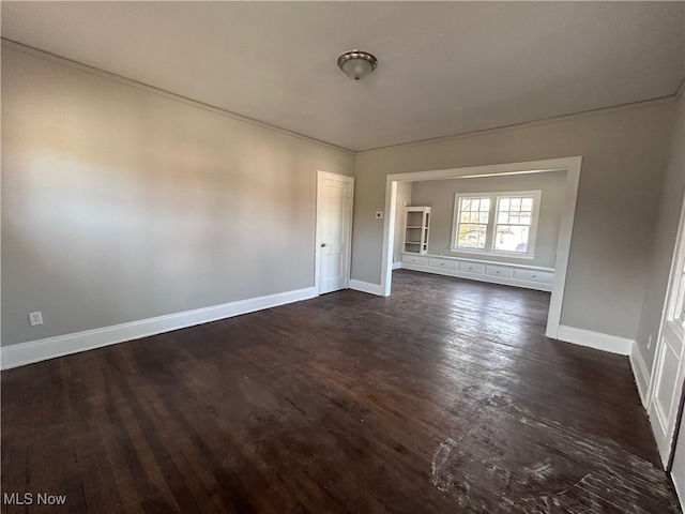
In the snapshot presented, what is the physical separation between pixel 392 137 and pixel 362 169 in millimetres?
1133

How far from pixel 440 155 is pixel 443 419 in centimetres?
380

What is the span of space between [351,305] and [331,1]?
386 cm

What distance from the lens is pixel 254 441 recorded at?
5.95 feet

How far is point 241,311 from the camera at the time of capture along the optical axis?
416cm

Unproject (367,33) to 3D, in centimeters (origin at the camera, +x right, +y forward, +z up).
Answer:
(18, 202, 160)

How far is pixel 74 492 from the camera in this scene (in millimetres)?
1449

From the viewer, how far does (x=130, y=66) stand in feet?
8.74

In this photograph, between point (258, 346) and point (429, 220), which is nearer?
point (258, 346)

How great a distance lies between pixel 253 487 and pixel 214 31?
9.82 feet

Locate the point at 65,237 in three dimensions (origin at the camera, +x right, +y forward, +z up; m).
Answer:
(-2.64, 2.70, 0.19)

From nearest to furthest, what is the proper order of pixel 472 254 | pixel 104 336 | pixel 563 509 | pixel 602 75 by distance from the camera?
pixel 563 509
pixel 602 75
pixel 104 336
pixel 472 254

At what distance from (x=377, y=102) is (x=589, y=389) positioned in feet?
11.5

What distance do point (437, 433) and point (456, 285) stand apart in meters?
5.08

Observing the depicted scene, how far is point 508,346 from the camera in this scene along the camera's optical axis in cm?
337

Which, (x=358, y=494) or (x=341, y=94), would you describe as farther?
(x=341, y=94)

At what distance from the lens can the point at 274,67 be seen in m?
2.54

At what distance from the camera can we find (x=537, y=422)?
6.86 feet

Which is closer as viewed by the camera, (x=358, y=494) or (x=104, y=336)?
(x=358, y=494)

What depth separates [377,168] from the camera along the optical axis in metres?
5.34

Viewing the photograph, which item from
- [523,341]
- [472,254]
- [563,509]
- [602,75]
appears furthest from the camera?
[472,254]

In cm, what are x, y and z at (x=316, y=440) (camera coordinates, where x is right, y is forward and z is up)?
(-17, 184, -120)

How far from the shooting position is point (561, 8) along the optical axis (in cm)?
171
